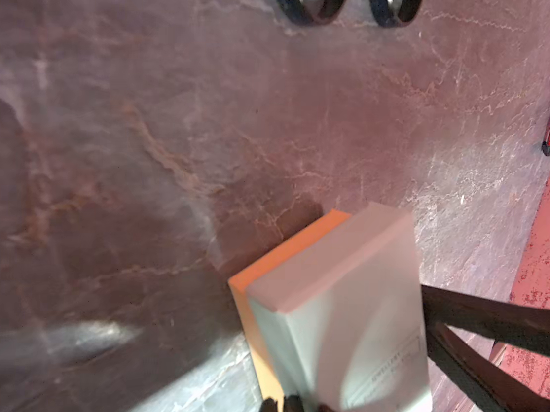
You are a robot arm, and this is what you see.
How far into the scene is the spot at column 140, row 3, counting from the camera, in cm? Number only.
6.8

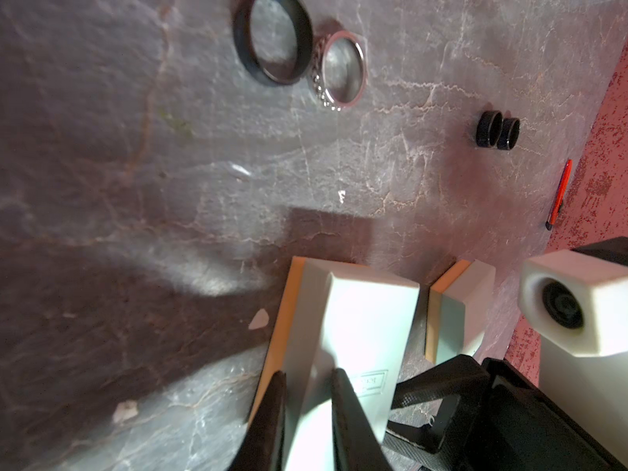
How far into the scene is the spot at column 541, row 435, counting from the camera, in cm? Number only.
12.0

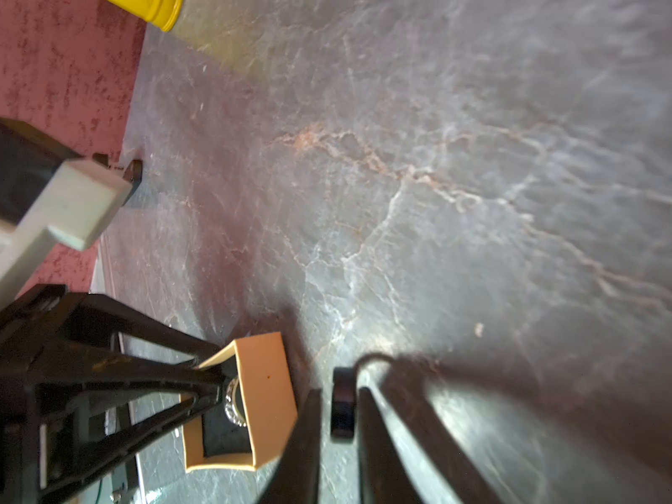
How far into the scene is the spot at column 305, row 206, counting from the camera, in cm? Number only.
13.7

